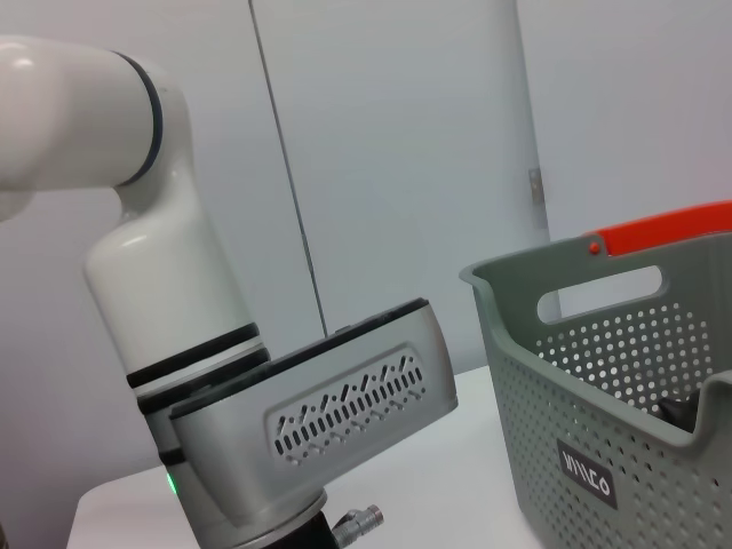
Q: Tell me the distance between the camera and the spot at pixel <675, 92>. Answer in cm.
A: 79.1 centimeters
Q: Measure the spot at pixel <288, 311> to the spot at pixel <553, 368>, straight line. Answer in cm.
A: 47.4 centimeters
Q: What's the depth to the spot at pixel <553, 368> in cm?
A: 38.4 centimeters
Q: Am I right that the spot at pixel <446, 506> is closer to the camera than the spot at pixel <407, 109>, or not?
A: Yes
